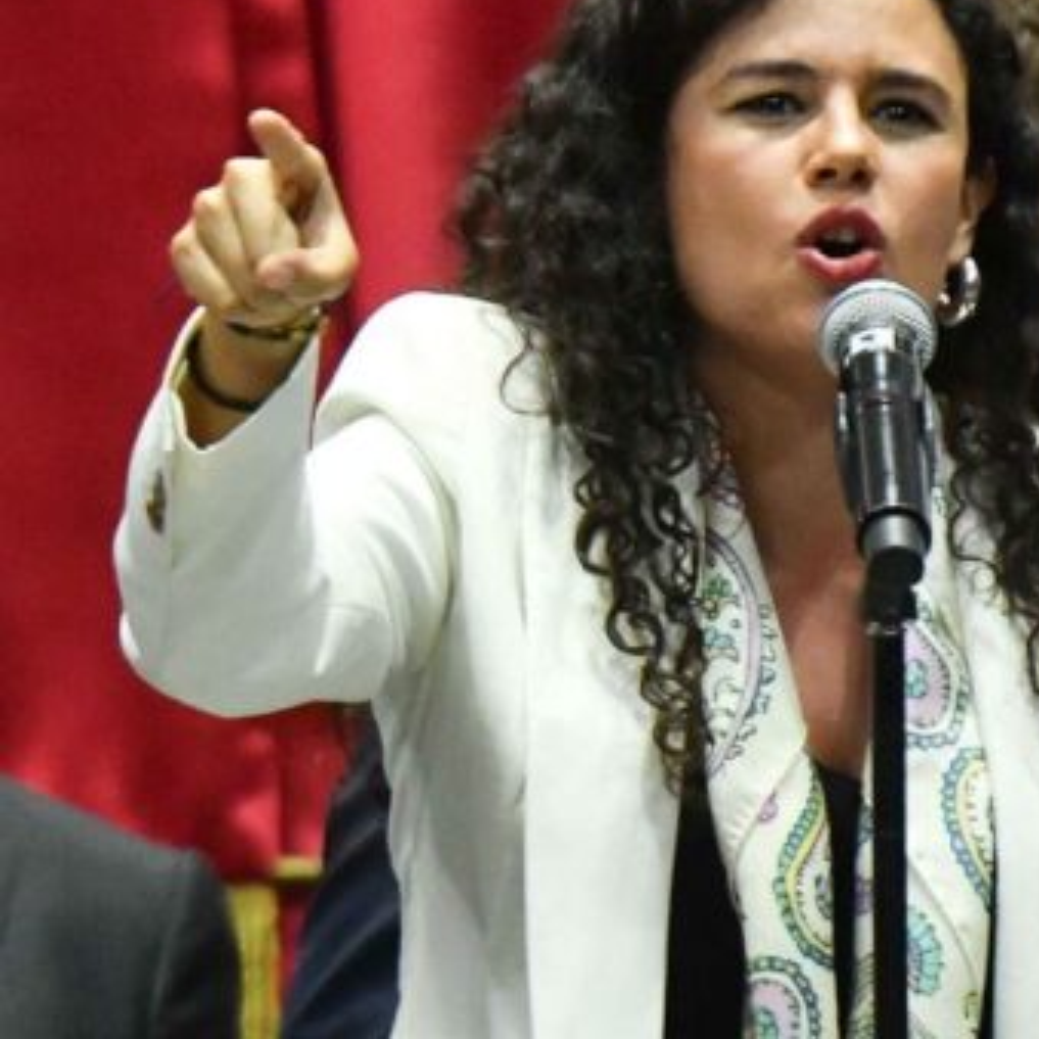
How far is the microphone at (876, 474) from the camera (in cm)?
1072.8
